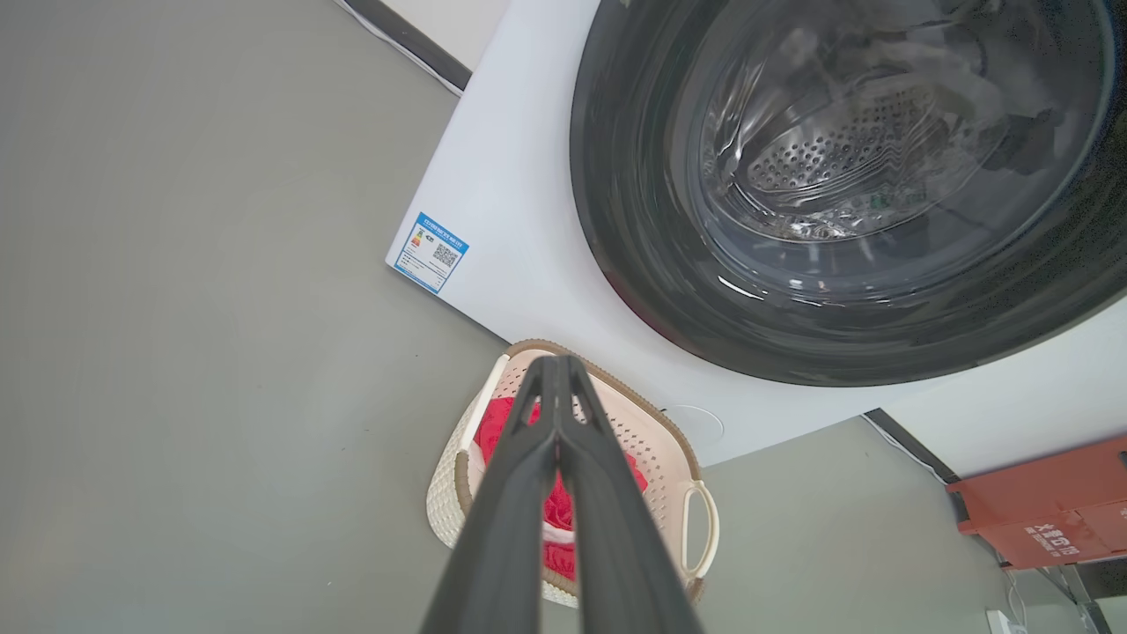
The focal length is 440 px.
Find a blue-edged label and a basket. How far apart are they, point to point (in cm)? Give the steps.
Blue-edged label: at (431, 253), depth ≈ 58.6 cm
Basket: at (656, 449), depth ≈ 57.8 cm
Gap in the image plane ≈ 40.0 cm
Depth gap = 58.6 − 57.8 = 0.8 cm
Total distance = √(gap in the image plane² + depth gap²) = √(40.0² + 0.8²) = 40.0 cm
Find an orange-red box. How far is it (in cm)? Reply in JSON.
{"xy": [1039, 501], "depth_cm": 137.2}
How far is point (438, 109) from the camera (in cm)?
90.5
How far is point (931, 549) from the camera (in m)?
1.266
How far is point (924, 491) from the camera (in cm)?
145.3
